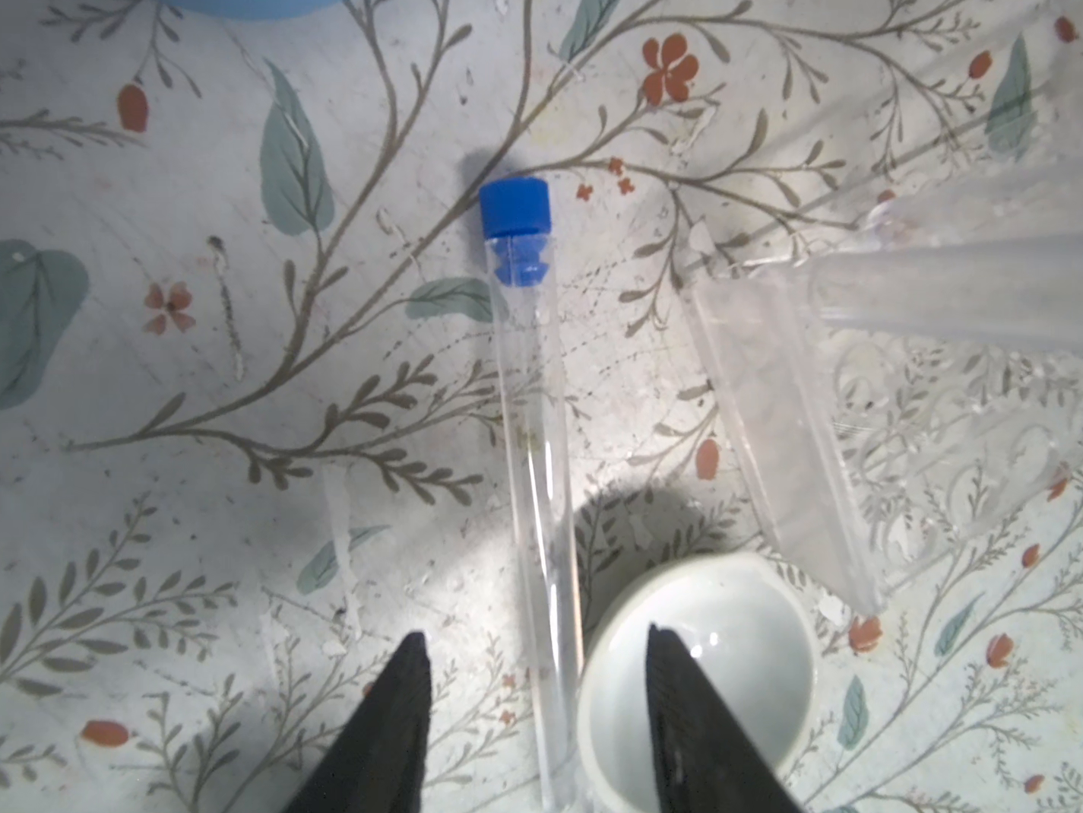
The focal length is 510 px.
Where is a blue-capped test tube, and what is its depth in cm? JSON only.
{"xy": [514, 201], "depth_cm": 10.8}
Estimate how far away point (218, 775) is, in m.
0.12
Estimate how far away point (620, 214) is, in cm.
12.8
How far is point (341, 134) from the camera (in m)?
0.11
